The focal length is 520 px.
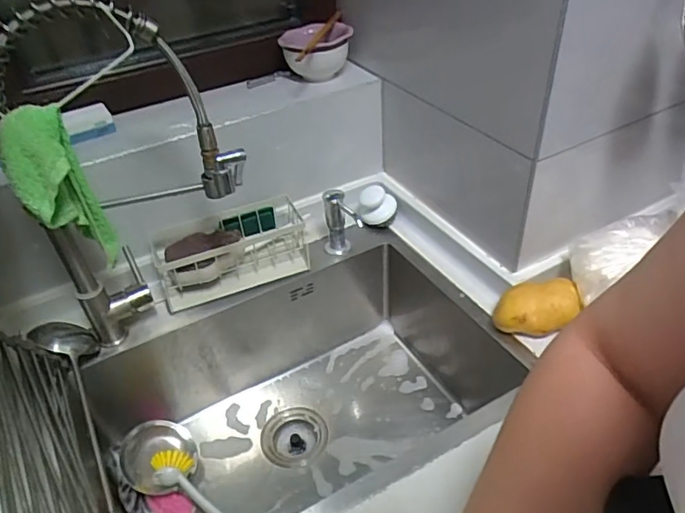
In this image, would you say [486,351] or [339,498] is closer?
[339,498]

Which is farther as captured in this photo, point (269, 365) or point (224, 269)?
point (269, 365)

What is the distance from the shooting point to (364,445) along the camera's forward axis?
841mm

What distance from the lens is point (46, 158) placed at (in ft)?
1.703

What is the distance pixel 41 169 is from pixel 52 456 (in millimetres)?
300

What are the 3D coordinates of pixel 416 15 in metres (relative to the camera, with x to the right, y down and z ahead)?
(0.121, -0.394, 0.853)

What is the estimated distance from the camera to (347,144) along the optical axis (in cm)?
100.4

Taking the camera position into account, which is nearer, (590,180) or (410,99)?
(590,180)

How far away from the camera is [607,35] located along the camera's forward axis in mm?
573

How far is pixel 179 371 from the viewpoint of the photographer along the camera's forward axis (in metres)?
0.830

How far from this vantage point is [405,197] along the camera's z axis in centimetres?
94.5

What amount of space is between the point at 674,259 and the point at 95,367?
0.721 meters

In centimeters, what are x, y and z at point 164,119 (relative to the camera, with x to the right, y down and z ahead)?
(-27.4, -21.2, 79.9)

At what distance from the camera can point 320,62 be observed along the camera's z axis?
2.779 feet

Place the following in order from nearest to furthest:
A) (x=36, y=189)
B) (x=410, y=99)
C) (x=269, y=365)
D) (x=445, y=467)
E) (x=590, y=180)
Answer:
(x=36, y=189), (x=445, y=467), (x=590, y=180), (x=410, y=99), (x=269, y=365)

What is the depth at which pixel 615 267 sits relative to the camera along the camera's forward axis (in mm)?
656

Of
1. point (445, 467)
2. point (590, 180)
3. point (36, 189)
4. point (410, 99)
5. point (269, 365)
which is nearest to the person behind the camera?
point (36, 189)

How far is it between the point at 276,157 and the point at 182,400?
1.508 feet

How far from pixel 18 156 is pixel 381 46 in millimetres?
655

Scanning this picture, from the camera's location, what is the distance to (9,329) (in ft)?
2.492

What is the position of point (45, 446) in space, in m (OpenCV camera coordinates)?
(-0.315, 0.201, 0.546)

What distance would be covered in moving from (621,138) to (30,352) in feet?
2.768

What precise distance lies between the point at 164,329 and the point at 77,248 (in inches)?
7.42
